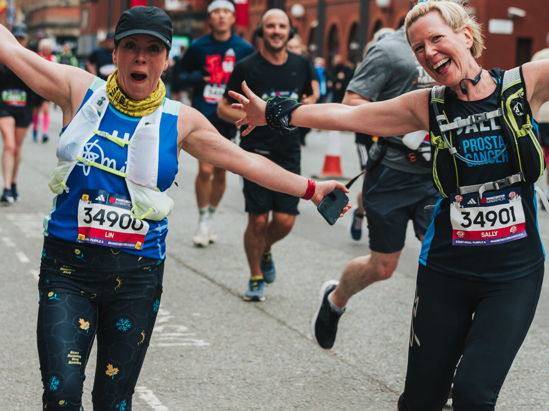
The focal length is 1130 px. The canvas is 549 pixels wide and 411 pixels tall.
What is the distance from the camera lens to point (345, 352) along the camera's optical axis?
6483 millimetres

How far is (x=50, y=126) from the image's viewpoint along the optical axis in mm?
30187

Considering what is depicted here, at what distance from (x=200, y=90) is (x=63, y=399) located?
7.14 m

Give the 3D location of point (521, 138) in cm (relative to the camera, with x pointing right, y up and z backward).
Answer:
(85, 23, -386)

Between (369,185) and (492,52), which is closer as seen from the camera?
(369,185)

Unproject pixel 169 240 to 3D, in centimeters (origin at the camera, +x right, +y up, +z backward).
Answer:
(-98, -33, -1062)

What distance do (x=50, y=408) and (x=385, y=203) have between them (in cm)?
282

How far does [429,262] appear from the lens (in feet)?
13.3

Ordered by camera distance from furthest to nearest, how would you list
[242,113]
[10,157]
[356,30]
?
[356,30], [10,157], [242,113]

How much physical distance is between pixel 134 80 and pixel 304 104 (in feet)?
3.49

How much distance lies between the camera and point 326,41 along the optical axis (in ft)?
153

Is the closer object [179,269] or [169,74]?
[179,269]

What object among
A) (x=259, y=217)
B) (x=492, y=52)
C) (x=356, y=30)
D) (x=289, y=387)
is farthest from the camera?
(x=356, y=30)

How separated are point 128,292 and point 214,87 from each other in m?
6.76

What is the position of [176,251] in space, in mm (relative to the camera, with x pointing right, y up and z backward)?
(-869, -409, -10137)

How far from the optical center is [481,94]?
3.93 metres

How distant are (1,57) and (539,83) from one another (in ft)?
6.19

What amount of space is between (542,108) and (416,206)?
27.8 ft

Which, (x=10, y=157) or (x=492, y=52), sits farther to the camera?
(x=492, y=52)

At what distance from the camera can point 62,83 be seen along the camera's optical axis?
395 cm

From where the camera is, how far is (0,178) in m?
16.4

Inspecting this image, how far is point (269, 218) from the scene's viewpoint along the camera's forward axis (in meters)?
9.88

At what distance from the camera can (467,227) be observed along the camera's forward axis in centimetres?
393
